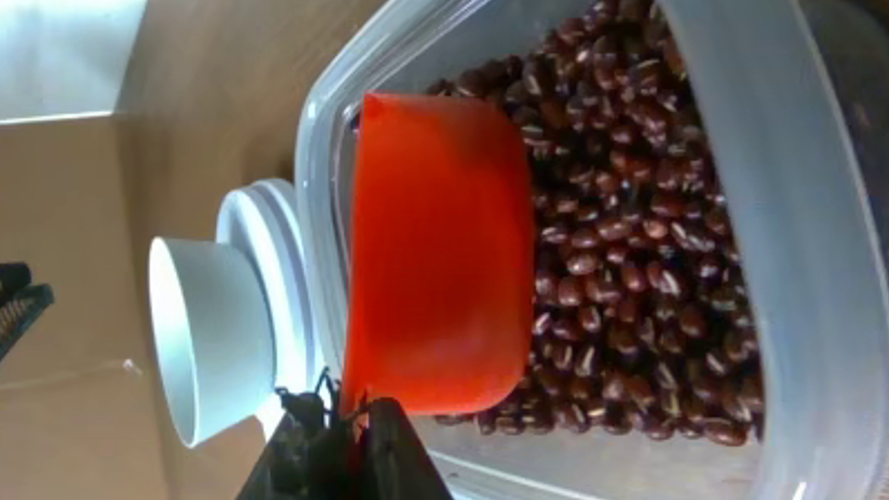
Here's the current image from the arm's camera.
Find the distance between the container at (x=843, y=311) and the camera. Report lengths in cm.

roughly 9cm

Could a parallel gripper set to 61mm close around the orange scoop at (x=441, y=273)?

yes

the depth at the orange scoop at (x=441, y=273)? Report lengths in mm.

roughly 116mm

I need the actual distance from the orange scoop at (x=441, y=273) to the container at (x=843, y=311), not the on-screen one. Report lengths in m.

roughly 0.05m

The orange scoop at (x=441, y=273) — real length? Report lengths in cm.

roughly 5cm

